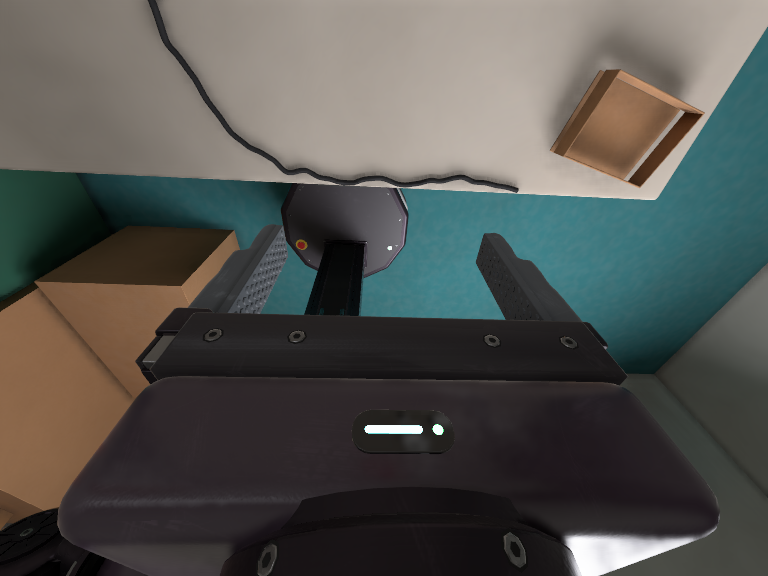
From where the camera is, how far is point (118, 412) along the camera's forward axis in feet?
4.69

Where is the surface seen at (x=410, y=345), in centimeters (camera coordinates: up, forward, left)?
(-1.5, 7.1, -0.7)

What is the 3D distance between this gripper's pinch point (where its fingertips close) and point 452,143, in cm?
46.3

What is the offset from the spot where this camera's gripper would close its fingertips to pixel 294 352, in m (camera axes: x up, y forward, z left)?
(-0.040, -0.095, 0.022)

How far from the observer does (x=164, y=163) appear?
1.789 ft

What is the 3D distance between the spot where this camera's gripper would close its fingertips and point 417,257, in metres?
1.40

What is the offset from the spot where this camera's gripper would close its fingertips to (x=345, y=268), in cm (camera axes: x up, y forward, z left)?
(4.6, 86.4, 14.1)

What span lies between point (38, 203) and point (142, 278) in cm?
53.0

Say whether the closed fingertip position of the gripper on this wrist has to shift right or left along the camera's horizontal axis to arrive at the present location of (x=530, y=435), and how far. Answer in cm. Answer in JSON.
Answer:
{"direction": "right", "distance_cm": 2.8}

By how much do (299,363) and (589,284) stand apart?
2025 mm

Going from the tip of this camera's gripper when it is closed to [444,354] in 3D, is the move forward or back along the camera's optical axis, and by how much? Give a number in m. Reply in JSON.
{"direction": "back", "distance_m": 0.093}

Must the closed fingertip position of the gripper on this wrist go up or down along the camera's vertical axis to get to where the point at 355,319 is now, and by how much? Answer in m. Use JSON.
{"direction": "down", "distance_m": 0.034}

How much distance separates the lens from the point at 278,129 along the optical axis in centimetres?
51.3

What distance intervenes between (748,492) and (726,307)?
104.9cm

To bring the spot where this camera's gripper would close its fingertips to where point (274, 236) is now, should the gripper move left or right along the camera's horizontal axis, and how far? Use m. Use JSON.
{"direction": "left", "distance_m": 0.055}

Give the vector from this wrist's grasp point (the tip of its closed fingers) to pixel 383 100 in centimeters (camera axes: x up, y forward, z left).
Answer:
(30.1, 32.7, 0.1)

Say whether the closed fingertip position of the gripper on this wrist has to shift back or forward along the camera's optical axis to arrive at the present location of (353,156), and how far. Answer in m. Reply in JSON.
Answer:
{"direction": "forward", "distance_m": 0.380}

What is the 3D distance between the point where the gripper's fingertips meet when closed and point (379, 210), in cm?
98.5

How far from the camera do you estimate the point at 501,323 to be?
0.08 meters

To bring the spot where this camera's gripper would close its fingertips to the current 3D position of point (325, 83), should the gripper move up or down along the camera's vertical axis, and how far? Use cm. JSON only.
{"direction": "up", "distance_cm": 31.9}
